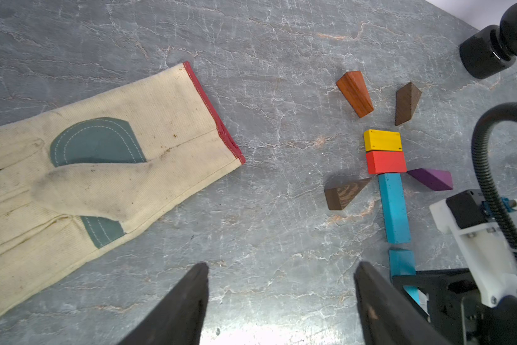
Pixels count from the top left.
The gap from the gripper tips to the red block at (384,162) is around 26.5 cm.
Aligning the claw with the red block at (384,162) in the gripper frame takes 15.5 cm right and 5.9 cm down.
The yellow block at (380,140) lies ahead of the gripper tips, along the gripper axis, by 22.6 cm.
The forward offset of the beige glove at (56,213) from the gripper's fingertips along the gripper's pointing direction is 7.8 cm.
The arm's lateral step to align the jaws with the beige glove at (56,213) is 19.2 cm left.
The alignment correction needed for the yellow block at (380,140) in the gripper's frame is 15.2 cm right and 3.5 cm down.
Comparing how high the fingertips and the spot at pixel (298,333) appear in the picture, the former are higher.
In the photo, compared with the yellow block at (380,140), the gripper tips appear lower.
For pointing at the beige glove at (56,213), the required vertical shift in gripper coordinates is down.
